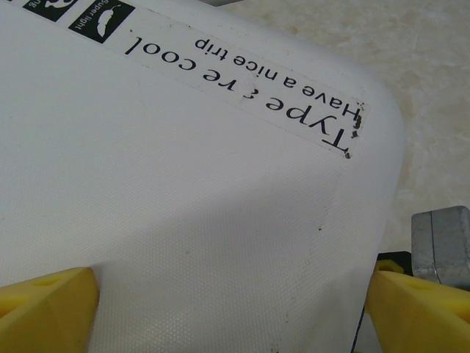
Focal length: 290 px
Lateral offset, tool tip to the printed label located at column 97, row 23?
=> Left 0.064 meters.
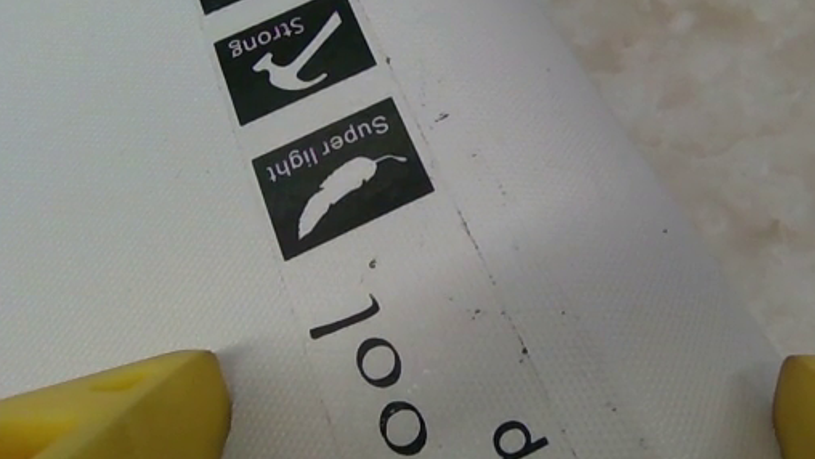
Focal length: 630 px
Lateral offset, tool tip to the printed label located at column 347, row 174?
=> Left 0.025 meters.
